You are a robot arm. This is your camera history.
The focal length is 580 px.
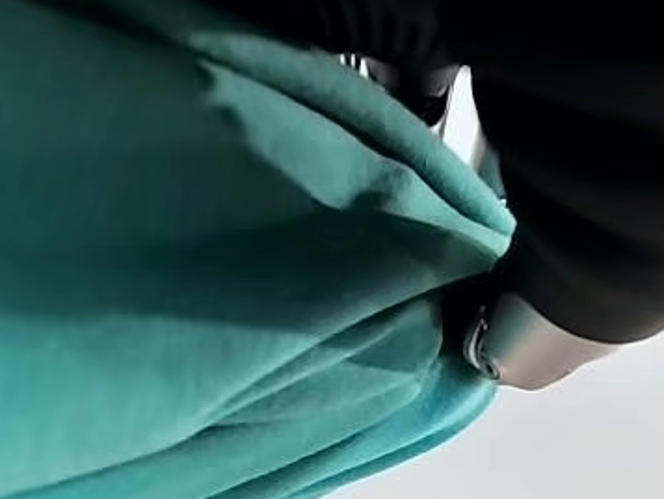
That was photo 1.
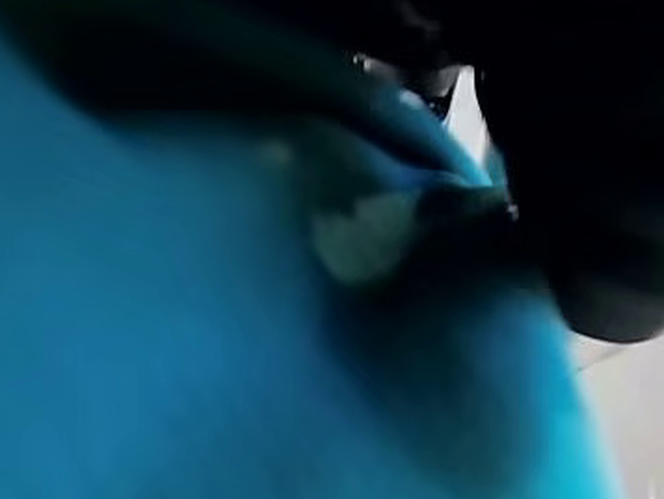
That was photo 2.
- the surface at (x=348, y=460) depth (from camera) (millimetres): 88
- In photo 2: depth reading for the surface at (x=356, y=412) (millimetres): 90
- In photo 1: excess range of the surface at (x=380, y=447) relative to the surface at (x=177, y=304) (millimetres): 20
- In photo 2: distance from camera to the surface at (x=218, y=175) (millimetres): 97
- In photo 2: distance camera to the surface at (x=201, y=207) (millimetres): 94
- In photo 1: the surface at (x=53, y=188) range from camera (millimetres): 81
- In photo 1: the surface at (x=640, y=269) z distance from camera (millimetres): 65
